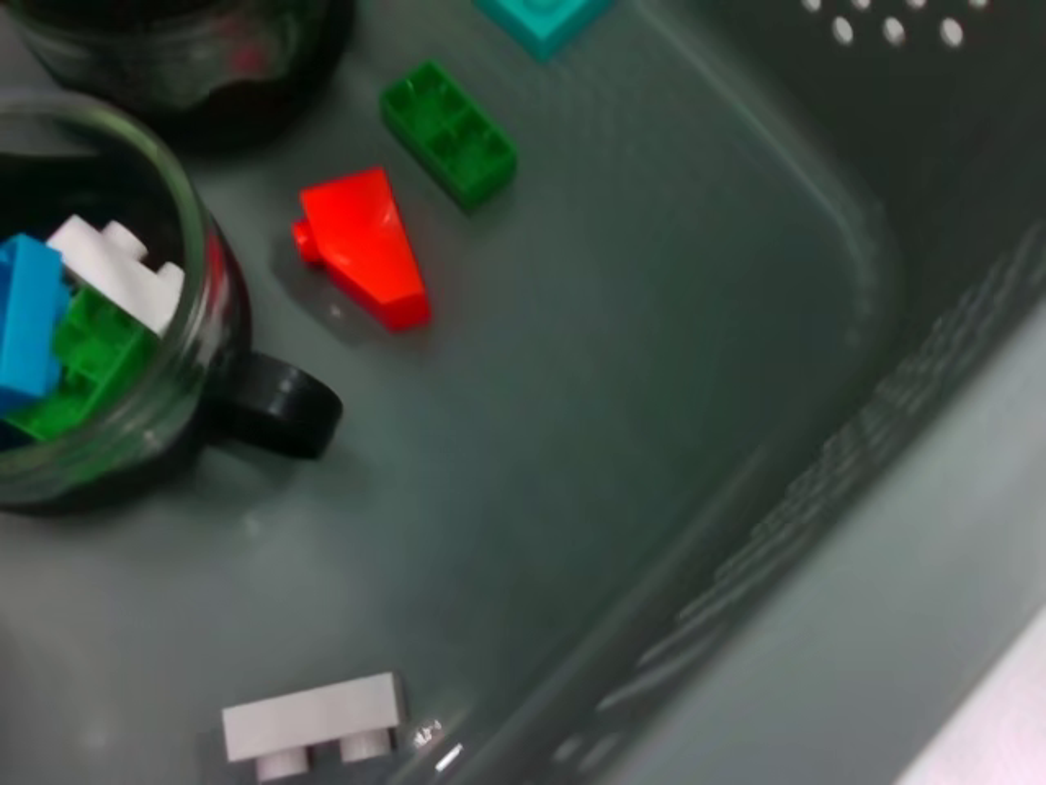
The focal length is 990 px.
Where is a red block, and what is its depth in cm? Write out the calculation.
Position in the image: (350, 233)
Edges: (331, 182), (379, 319)
Size in pixels = √((379 - 331)² + (319 - 182)²) = 145 px
Physical size ≈ 3.2 cm
Depth = focal length × physical size / size in pixels = 990 × 3.2 / 145 = 21.8 cm
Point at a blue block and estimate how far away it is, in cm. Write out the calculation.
Position in the image: (35, 295)
Edges: (35, 241), (35, 401)
Size in pixels = 401 - 241 = 160 px
Physical size ≈ 3.2 cm
Depth = focal length × physical size / size in pixels = 990 × 3.2 / 160 = 19.8 cm
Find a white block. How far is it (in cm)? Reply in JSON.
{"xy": [147, 295], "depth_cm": 20.2}
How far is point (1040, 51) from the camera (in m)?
0.175
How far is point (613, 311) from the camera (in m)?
0.223
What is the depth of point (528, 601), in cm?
20.4
